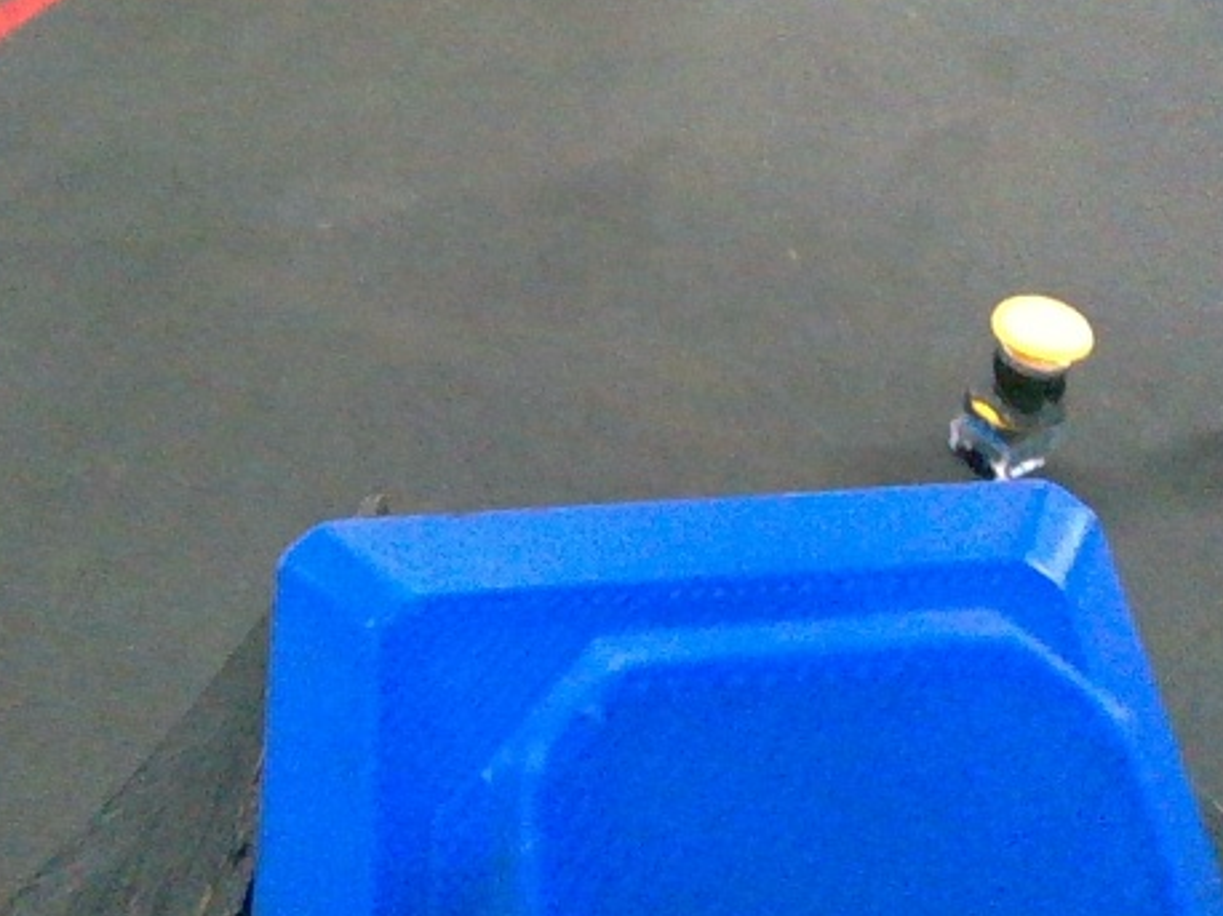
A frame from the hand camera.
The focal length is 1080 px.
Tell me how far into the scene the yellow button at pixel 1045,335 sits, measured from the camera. About 45cm
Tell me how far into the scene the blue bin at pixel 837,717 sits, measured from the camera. About 6cm
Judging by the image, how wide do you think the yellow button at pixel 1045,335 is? About 4cm
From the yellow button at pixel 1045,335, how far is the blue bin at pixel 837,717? About 44cm
